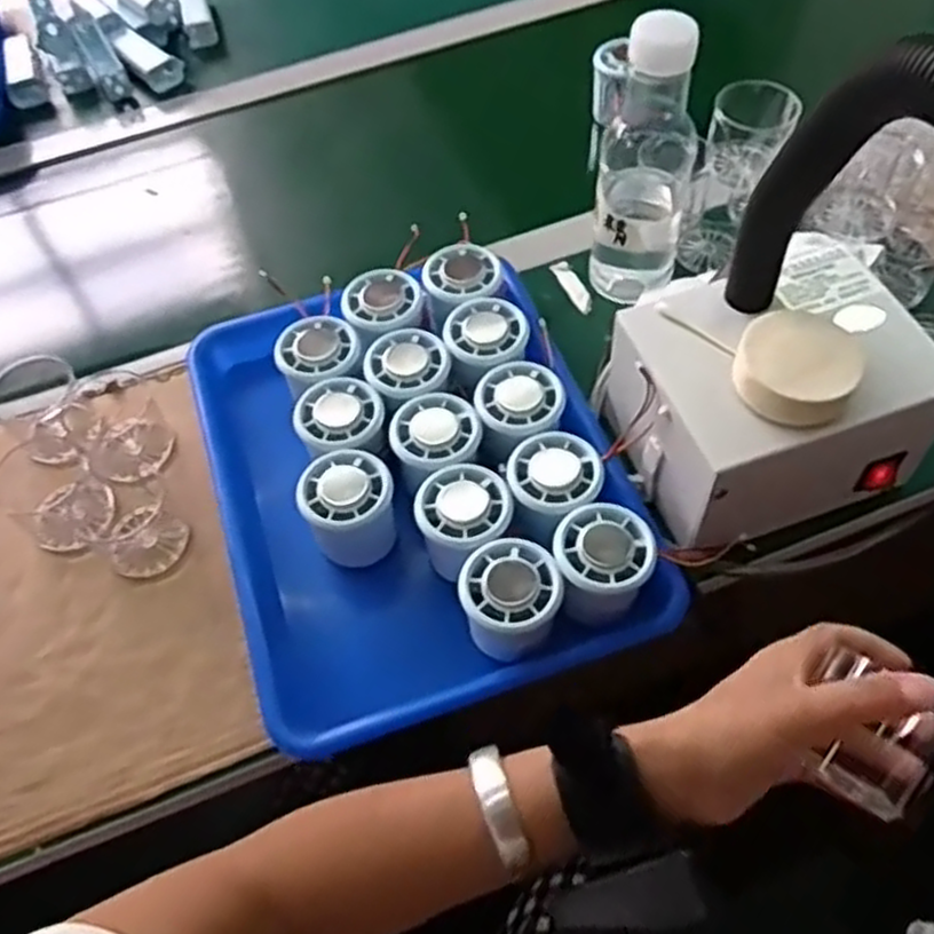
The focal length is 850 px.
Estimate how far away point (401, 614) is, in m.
0.52
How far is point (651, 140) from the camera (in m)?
0.57
